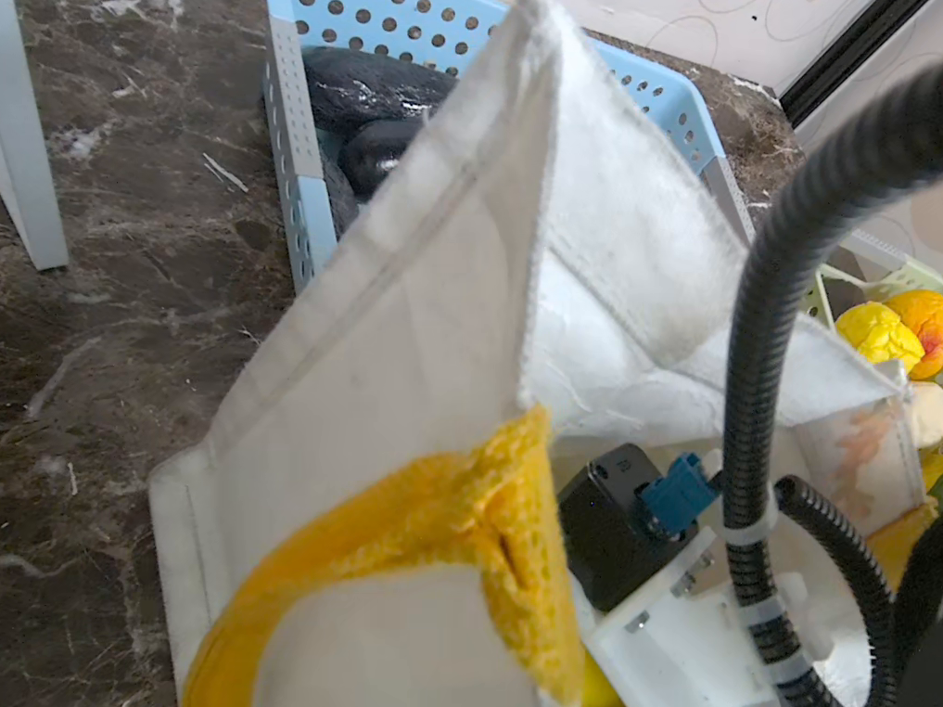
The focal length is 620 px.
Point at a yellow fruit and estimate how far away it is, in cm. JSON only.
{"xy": [873, 329], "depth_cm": 46.6}
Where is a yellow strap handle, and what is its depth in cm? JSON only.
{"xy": [472, 507], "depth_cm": 7.5}
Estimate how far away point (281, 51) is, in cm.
26.5
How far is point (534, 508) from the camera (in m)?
0.077
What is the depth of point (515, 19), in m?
0.100
